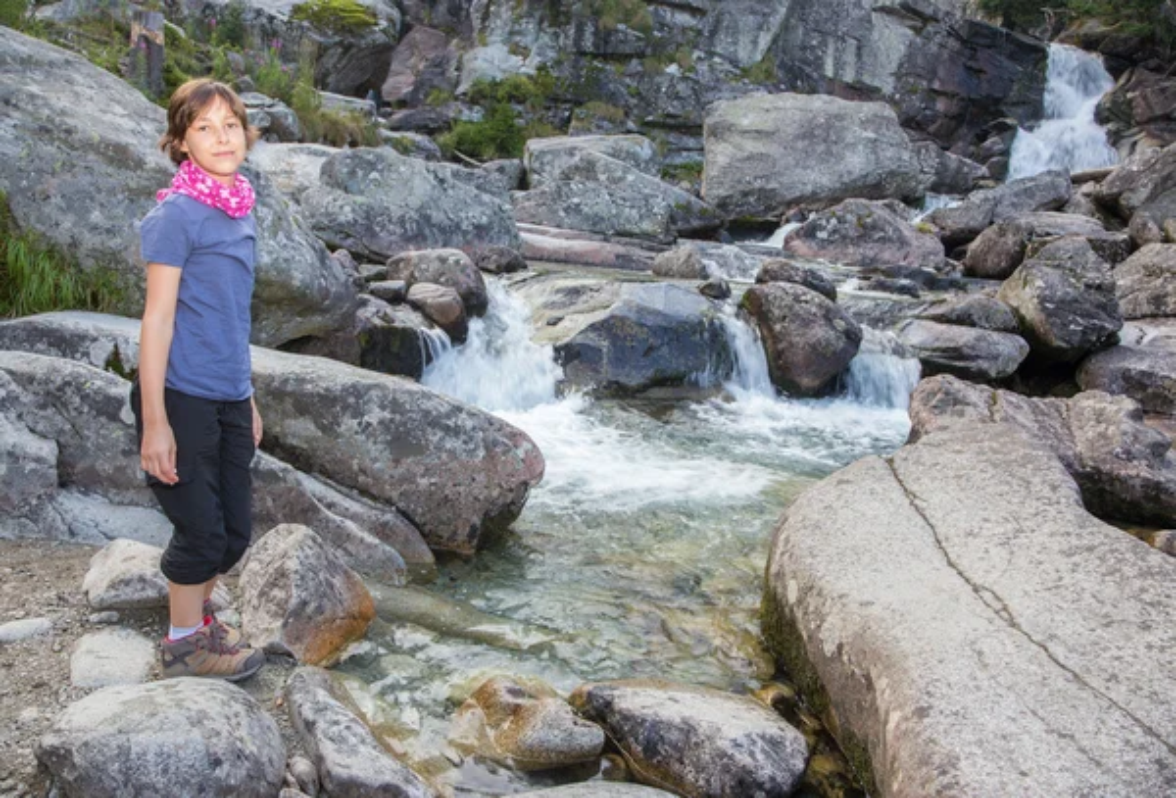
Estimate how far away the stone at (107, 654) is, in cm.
337.9
